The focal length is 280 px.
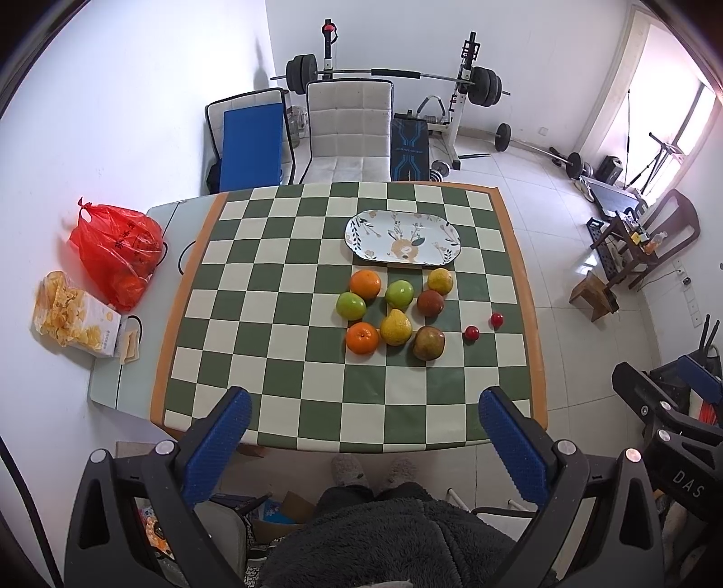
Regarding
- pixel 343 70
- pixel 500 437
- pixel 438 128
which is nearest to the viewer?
pixel 500 437

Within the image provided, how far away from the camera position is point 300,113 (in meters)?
1.83

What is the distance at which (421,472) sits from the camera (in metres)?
1.02

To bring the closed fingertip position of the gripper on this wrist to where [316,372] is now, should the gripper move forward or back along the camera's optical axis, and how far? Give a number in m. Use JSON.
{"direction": "forward", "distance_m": 0.392}

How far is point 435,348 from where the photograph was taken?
1.619ft

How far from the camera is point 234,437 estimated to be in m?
0.10

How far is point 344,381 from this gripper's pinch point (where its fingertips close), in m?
0.40

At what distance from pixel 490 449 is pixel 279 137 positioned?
67.40 inches

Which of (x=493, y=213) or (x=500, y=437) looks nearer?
(x=500, y=437)

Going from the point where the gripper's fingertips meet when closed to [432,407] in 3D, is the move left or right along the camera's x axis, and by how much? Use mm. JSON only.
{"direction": "right", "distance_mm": 132}

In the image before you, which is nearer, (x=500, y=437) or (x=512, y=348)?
(x=500, y=437)

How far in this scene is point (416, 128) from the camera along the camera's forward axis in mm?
1790

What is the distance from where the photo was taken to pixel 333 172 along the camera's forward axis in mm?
1219

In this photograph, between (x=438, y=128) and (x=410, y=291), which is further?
(x=438, y=128)

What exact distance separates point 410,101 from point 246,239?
2.11 m

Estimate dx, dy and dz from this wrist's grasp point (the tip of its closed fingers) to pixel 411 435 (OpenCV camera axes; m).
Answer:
(0.090, 0.206, 0.341)

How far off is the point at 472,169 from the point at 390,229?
1.75m

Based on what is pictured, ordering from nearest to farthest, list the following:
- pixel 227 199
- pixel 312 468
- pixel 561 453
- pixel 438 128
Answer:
1. pixel 561 453
2. pixel 227 199
3. pixel 312 468
4. pixel 438 128

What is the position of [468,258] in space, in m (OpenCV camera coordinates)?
(0.258, -0.119, 0.641)

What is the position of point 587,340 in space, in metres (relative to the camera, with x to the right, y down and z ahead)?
(1.394, 0.210, 1.296)

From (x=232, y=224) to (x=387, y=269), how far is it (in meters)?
0.45

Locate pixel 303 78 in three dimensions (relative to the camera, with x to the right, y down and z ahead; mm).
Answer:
(-397, -1517, 1354)

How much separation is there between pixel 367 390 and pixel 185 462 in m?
0.46

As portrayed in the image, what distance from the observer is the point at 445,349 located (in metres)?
0.54

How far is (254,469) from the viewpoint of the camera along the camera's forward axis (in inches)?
40.16

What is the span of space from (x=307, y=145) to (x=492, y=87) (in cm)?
153.8

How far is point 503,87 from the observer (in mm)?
1604
